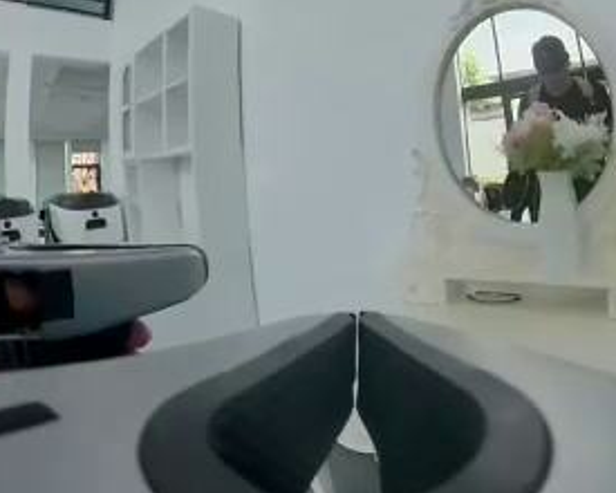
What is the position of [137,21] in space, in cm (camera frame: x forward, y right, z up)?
(214.0, -138.7, 162.0)

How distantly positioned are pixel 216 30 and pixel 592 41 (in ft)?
4.499

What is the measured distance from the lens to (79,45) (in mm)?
2474

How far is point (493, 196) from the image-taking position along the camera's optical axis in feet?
2.496

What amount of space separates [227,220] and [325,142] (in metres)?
0.591

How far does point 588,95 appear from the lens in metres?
0.536

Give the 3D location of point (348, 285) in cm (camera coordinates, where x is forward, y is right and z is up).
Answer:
(116.1, 13.3, -13.4)

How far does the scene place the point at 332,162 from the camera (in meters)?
1.093

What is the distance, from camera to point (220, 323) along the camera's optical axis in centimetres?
152.9

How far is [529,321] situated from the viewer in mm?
648

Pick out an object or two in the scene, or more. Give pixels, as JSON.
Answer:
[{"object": "mirror", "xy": [529, 108]}]

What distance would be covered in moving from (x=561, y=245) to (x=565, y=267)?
5.1 cm

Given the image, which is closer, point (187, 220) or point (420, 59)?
point (420, 59)

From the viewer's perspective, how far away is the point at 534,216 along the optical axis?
705mm

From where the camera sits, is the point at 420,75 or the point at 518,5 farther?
the point at 420,75

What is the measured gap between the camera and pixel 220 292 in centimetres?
150.0

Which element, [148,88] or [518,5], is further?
[148,88]

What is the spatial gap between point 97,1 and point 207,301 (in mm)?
3312
